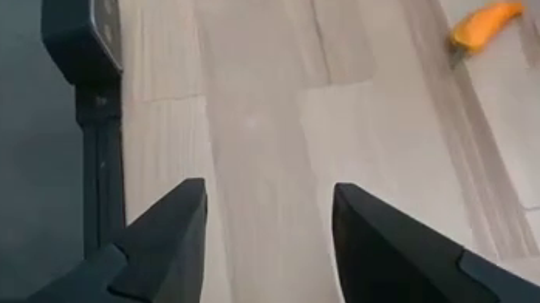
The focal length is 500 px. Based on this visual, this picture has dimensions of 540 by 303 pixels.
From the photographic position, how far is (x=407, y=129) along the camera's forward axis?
26.1 cm

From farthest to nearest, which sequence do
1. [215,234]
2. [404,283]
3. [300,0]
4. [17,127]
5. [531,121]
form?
[17,127] → [300,0] → [531,121] → [215,234] → [404,283]

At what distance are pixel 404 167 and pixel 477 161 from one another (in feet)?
0.12

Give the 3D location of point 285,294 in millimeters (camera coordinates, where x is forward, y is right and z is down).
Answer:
(228, 6, 63)

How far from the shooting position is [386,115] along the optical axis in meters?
0.26

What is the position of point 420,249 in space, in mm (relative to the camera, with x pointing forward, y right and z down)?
(77, 22, 14)

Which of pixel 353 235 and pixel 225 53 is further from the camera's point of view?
pixel 225 53

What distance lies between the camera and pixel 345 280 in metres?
0.10

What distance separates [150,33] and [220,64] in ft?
0.15

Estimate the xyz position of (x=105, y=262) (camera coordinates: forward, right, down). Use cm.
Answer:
(6.7, -2.2, 1.5)

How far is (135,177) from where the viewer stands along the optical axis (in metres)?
0.24

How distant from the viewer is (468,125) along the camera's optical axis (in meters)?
0.26

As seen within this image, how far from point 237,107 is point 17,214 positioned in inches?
39.12

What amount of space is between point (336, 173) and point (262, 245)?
0.165 feet

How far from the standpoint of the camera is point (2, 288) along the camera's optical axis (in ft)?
3.36

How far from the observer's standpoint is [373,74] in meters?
0.27

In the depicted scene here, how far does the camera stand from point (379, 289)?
8.5cm

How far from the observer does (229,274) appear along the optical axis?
9.06 inches

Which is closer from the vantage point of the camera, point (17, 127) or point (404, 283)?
point (404, 283)

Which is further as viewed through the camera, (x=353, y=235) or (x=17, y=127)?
(x=17, y=127)

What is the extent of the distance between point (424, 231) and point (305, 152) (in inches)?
6.71

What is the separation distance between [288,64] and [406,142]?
73mm

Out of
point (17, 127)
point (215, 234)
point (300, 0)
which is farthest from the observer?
point (17, 127)
